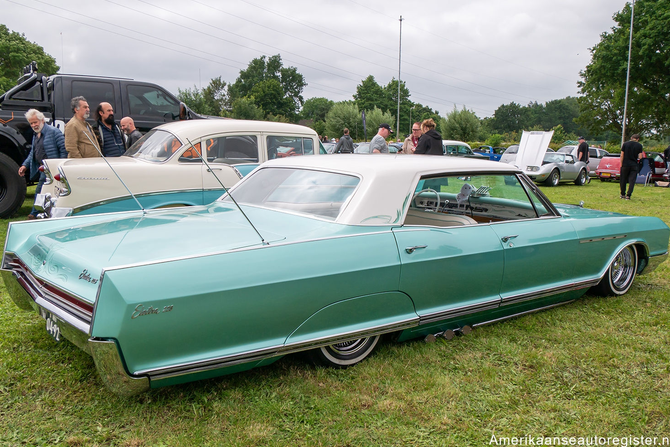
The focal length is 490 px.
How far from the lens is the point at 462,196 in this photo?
4.06 m

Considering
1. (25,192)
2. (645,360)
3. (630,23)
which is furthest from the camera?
(630,23)

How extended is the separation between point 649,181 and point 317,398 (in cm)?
1770

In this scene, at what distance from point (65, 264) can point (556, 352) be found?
9.54ft

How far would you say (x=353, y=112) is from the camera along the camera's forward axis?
181 feet

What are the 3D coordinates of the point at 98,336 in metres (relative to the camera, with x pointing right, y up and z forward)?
(-0.94, -0.45, 1.93)

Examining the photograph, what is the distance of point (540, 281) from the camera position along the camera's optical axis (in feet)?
11.3

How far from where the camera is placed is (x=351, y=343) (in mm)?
2819

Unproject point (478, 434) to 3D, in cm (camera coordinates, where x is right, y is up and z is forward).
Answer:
(67, -99, 228)

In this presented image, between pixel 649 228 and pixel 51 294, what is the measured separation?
14.8ft

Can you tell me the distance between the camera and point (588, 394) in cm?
265

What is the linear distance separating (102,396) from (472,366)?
206 centimetres

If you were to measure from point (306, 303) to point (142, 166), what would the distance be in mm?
3701

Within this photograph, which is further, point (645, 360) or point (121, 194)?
point (121, 194)

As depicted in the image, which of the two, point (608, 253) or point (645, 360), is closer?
point (645, 360)

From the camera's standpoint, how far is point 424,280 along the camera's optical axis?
110 inches

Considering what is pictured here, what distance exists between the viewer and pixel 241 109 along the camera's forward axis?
56.9 m

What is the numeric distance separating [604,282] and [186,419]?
3.49 meters

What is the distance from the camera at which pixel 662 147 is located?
2184 inches

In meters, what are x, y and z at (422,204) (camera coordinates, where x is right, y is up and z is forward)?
(0.70, 0.15, 3.91)

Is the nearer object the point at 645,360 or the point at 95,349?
the point at 95,349

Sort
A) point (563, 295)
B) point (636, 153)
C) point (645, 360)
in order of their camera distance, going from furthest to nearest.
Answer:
point (636, 153) > point (563, 295) > point (645, 360)

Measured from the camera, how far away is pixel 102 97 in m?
7.70
